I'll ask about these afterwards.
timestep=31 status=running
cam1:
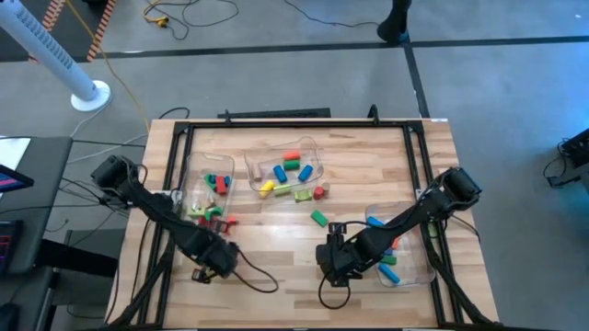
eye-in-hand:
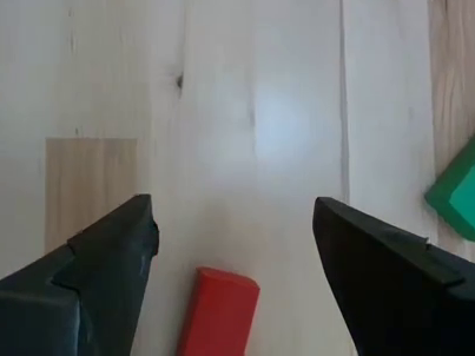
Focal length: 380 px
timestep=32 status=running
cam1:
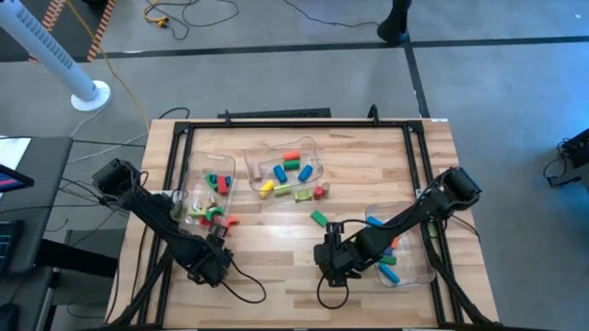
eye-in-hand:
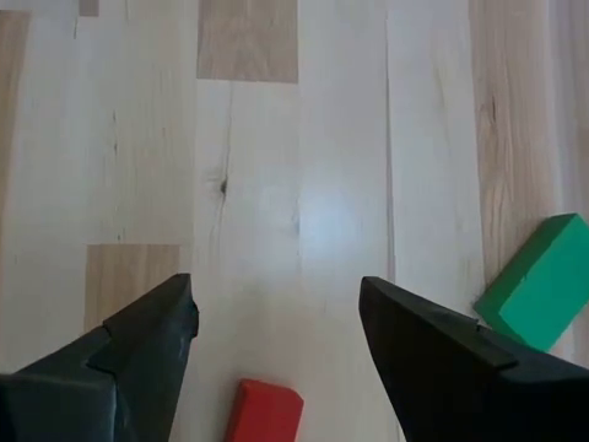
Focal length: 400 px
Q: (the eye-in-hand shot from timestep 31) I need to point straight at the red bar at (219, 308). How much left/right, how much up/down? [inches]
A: 0.2 inches left, 2.2 inches down
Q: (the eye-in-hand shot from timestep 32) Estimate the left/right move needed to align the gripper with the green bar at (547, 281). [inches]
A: 4.7 inches right
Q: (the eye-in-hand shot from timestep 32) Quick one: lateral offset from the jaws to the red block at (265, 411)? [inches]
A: 0.1 inches left
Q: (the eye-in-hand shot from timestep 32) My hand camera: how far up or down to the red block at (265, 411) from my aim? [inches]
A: 2.5 inches down
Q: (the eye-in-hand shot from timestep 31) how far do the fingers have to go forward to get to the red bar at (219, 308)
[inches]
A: ~0.8 inches
